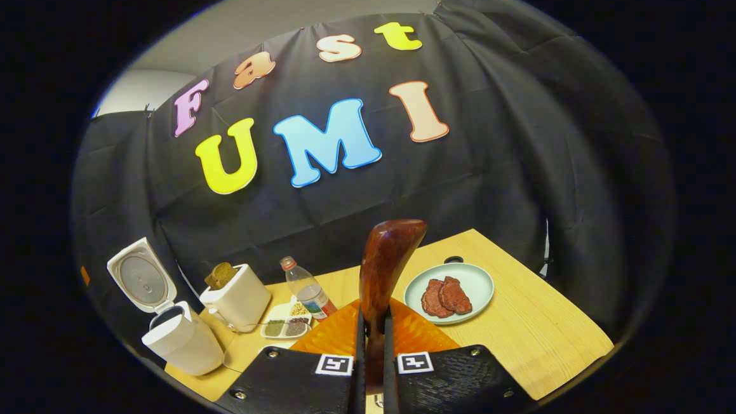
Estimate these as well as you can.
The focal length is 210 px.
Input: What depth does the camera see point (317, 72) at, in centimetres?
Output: 68.4 cm.
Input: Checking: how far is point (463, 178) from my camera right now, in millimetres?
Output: 758 mm.
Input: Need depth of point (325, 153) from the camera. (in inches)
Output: 29.5 in.
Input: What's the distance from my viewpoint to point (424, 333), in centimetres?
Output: 8.6 cm.
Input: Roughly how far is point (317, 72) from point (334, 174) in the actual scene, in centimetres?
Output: 53.7 cm.
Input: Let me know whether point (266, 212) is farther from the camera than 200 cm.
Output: No.
